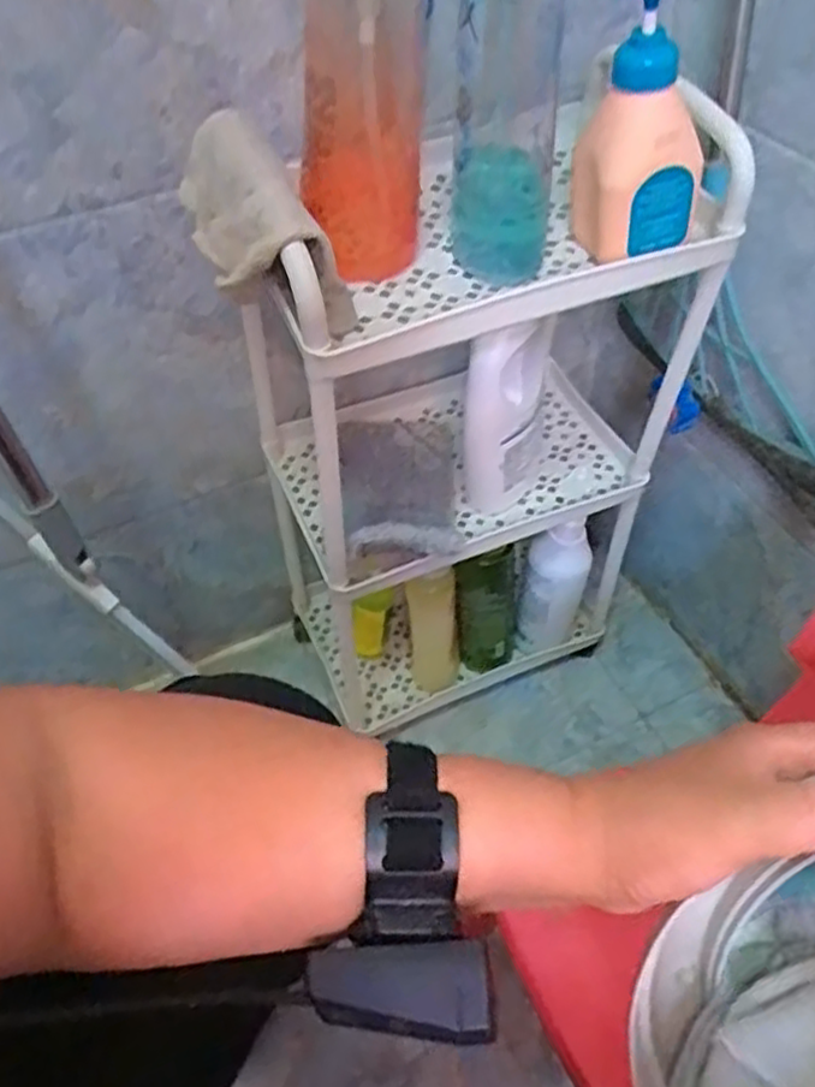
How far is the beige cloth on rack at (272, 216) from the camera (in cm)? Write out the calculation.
Endpoints: (209, 116), (342, 339)
Physical span: about 15.4 cm
Span in the image = sqrt((342 - 209)^2 + (339 - 116)^2) = 260 px
Focal length: about 850 px
Depth = focal length * physical span / span in the image = 850 * 15.4 / 260 = 50.3 cm
